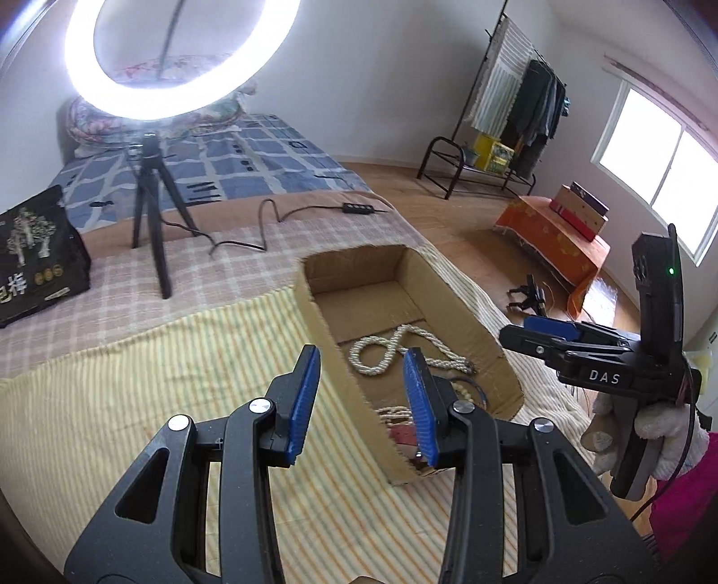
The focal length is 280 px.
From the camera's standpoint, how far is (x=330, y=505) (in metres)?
0.178

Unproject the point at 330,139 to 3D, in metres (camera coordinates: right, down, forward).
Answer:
(-0.189, -0.922, 1.599)

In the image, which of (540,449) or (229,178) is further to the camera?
(229,178)

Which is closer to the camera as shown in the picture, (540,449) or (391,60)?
(540,449)

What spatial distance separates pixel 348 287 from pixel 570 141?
10.353 ft

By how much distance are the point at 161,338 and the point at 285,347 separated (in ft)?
0.471

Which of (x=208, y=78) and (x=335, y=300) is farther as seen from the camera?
(x=335, y=300)

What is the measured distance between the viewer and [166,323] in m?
0.255

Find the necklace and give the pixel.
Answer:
(391, 355)

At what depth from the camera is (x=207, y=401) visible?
215 mm

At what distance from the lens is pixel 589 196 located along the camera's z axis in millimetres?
1299

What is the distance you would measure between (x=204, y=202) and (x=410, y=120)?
1781 millimetres

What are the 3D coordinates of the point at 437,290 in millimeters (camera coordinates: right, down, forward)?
(101, 9, 350)

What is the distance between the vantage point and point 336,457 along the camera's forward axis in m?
0.214

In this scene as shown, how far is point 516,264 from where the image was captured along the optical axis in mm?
1364

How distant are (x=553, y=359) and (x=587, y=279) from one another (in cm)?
149.8

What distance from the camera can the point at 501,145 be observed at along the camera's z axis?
1.759 meters

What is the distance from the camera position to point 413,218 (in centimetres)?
138.7
